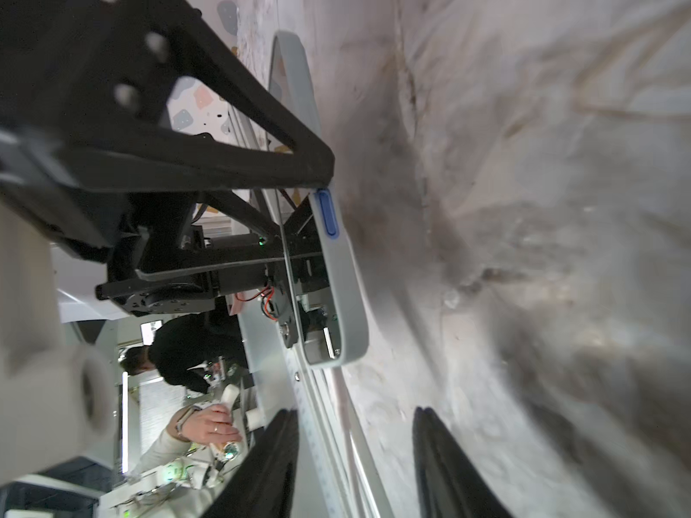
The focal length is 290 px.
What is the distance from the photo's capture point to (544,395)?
85 mm

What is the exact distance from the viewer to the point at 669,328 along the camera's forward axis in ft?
0.19

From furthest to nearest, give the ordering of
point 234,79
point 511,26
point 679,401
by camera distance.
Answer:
point 234,79
point 511,26
point 679,401

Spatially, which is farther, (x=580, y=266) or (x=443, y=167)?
(x=443, y=167)

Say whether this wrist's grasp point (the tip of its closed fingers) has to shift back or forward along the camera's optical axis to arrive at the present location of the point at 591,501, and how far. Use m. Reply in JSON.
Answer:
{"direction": "back", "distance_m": 0.018}

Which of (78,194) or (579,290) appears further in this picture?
(78,194)

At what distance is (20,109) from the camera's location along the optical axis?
66 mm

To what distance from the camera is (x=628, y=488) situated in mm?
69

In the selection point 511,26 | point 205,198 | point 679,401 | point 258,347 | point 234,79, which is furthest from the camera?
point 258,347

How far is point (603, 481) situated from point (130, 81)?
163 millimetres

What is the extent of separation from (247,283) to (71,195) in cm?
23.8

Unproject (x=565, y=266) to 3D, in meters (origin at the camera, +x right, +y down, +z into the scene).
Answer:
(0.059, 0.002, 0.075)

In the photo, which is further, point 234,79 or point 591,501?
point 234,79

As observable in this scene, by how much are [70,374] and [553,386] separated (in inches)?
5.79

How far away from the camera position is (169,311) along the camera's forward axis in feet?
0.95

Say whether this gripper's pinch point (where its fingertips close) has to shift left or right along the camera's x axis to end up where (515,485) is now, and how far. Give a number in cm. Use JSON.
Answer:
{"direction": "right", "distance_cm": 5.4}

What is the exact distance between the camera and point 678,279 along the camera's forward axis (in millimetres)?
57

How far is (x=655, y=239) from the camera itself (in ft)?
0.19

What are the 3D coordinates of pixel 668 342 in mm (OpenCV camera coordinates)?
(69, 17, 59)

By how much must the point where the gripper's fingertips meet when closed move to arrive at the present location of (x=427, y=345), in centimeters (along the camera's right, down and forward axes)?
(3.2, -1.4, 3.4)

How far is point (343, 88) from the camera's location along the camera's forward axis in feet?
0.54

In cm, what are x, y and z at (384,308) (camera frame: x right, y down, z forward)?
(2.1, 2.5, 15.6)

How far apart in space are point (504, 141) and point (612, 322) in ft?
0.17

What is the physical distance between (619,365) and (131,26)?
6.04 inches

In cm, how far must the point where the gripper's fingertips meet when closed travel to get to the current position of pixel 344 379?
13.3

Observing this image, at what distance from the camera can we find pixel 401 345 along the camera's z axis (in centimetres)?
14.7

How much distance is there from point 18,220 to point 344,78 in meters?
0.15
